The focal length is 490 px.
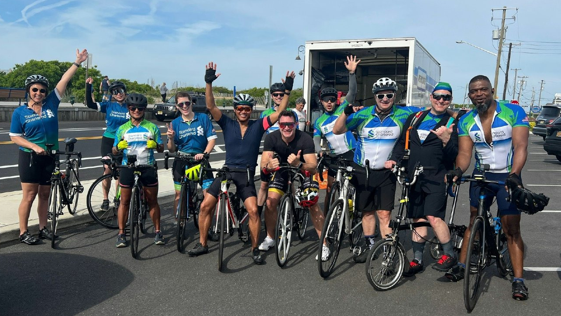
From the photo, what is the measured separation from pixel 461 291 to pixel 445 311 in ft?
1.96

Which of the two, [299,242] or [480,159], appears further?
[299,242]

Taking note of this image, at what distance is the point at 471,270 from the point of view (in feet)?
14.0

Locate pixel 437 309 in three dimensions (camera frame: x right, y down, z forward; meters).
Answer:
(1.38, 1.33, 4.31)

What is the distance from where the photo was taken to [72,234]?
6.53 meters

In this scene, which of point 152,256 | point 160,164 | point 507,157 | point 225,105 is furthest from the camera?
point 225,105

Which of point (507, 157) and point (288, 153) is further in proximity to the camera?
point (288, 153)

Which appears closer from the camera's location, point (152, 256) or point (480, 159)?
point (480, 159)

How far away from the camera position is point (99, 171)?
1180 centimetres

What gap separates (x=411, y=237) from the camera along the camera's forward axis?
5339mm

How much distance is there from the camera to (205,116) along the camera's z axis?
670 centimetres

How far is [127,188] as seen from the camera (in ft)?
19.8

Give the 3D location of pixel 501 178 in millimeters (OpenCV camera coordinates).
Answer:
(2099, 195, 4608)

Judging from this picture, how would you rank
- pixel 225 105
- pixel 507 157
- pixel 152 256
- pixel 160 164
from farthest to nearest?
pixel 225 105, pixel 160 164, pixel 152 256, pixel 507 157

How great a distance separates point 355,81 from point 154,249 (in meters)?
3.13

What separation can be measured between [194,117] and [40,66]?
6305 cm

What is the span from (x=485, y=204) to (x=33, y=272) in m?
4.51

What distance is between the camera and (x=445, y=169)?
514 cm

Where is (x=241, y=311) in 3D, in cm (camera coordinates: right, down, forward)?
(-33, 131, 420)

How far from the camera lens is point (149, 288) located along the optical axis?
15.5 feet

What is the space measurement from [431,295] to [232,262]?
217cm

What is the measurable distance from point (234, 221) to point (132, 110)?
1.87m

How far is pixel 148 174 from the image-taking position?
6.16 m
